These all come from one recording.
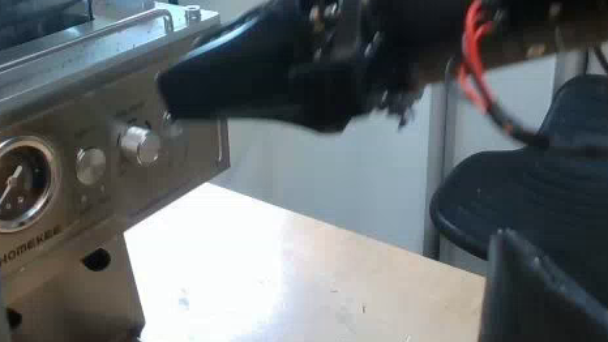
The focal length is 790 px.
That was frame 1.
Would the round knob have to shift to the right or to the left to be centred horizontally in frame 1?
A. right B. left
A

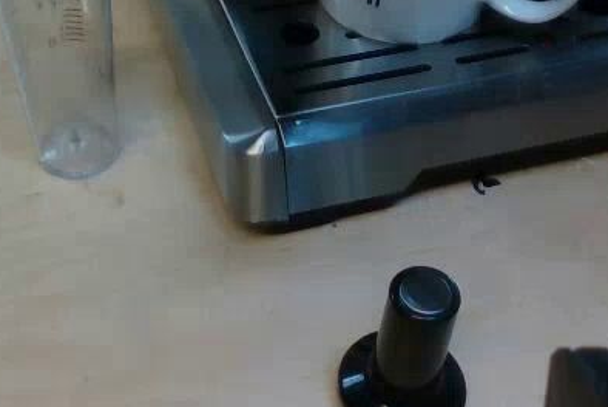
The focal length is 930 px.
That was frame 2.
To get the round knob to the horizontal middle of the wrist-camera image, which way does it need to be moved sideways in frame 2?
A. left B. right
A

